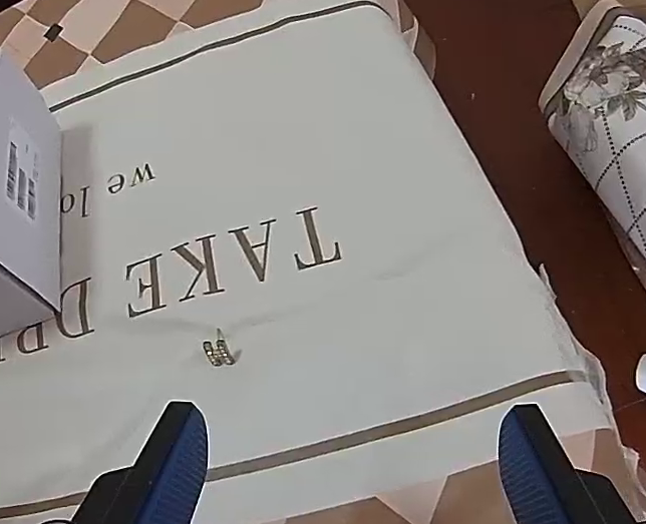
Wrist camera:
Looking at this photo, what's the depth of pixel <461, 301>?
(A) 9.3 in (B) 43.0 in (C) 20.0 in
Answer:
(A) 9.3 in
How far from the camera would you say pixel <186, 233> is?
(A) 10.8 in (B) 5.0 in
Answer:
(A) 10.8 in
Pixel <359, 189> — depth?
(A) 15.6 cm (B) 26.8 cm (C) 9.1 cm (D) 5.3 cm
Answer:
(B) 26.8 cm
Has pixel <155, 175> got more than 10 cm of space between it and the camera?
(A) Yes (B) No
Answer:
(A) Yes
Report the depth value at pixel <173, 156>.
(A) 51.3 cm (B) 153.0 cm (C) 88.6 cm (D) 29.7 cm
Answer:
(D) 29.7 cm
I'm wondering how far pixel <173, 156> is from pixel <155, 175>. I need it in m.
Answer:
0.013 m
